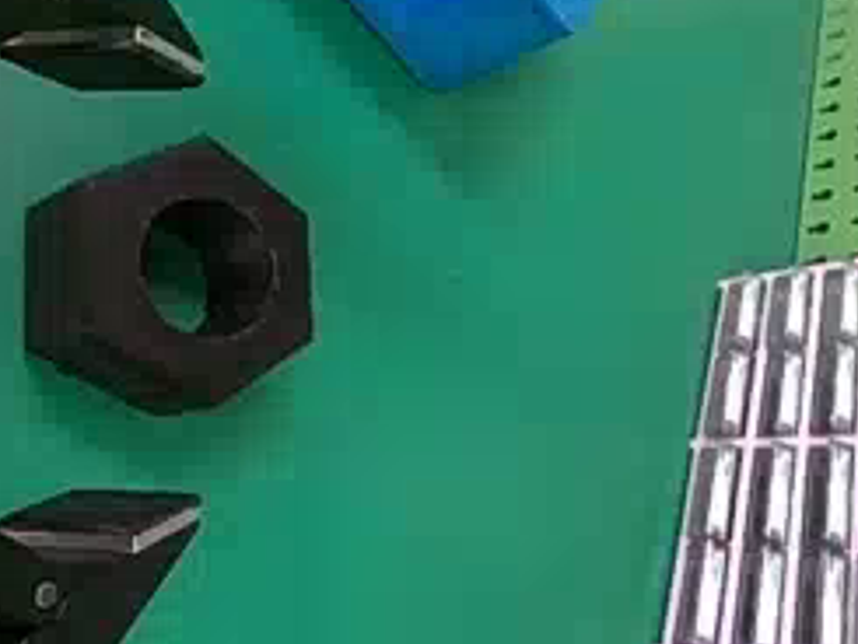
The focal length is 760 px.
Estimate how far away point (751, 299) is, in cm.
65.2
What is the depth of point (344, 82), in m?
0.38
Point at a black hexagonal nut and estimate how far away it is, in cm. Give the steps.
Pixel: (183, 194)
Endpoints: (168, 148), (168, 411)
Size in the image = 411 - 148 = 263 px
Actual size ≈ 9.1 cm
Depth = focal length · actual size / size in the image = 760 · 9.1 / 263 = 26.3 cm
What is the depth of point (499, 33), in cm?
38.4
